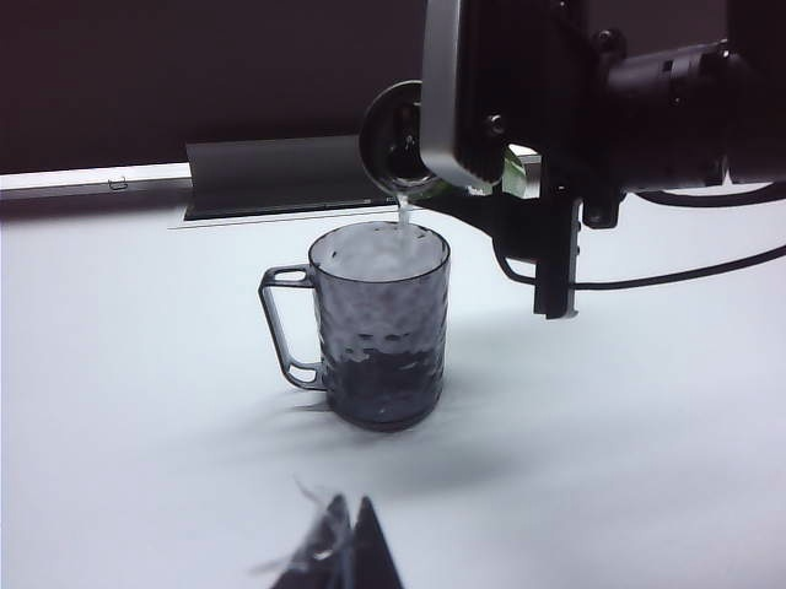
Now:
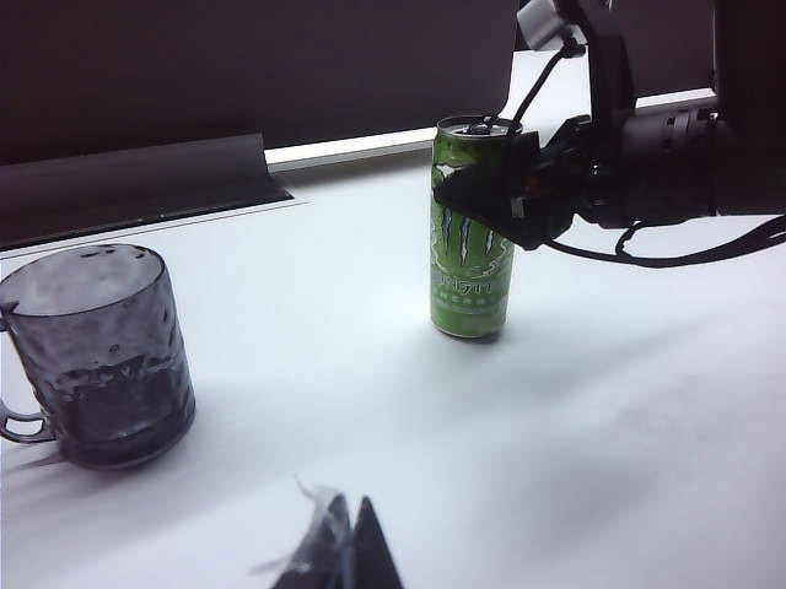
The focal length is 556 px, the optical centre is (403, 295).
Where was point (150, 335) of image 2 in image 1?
[431, 314]
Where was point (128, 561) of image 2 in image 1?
[388, 519]
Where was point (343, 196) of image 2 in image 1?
hidden
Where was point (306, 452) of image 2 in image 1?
[550, 456]
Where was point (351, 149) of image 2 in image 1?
hidden
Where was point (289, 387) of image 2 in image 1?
[527, 385]
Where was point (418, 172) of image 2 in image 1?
hidden
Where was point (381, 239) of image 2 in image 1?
[615, 248]
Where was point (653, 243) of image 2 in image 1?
out of view
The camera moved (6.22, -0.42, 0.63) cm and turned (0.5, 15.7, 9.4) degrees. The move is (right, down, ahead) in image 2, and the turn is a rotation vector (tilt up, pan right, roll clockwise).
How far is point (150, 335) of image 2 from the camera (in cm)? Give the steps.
In image 1: (431, 314)
Lens distortion: small
Without the rotation = (431, 314) rotated by (-0.5, -15.7, -9.4) degrees = (280, 327)
Shift in x = 280 − 150 = 130 px
Pixels from centre = 280 − 403 = -123 px
Depth = (focal length × move right − pixels from centre × move ahead) / shift = (556 × 6.22 − (-123) × 0.63) / 130 = (3458.32 − (-77.49)) / 130 = 3535.81 / 130 = 27.2 cm
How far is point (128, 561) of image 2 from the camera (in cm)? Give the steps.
In image 1: (388, 519)
Lens distortion: small
Without the rotation = (388, 519) rotated by (-0.5, -15.7, -9.4) degrees = (271, 545)
Shift in x = 271 − 128 = 143 px
Pixels from centre = 271 − 403 = -132 px
Depth = (focal length × move right − pixels from centre × move ahead) / shift = (556 × 6.22 − (-132) × 0.63) / 143 = (3458.32 − (-83.16)) / 143 = 3541.48 / 143 = 24.8 cm
